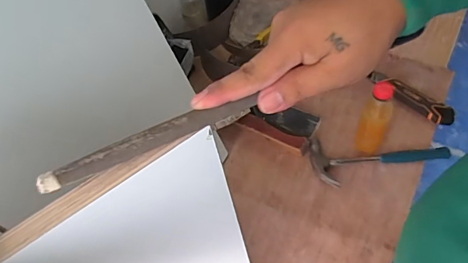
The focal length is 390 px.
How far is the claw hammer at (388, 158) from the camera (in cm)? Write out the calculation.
Edge pixels: (306, 151), (448, 159)
Actual size parallel to the image plane ≈ 28.3 cm
Apparent size = √((448 − 306)² + (159 − 151)²) = 142 px
Distance = focal length × actual size / apparent size = 390 × 28.3 / 142 = 77.7 cm
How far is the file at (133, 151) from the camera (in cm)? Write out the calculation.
Edge pixels: (36, 184), (256, 100)
Actual size parallel to the image plane ≈ 16.3 cm
Apparent size = √((256 − 36)² + (184 − 100)²) = 235 px
Distance = focal length × actual size / apparent size = 390 × 16.3 / 235 = 27.1 cm
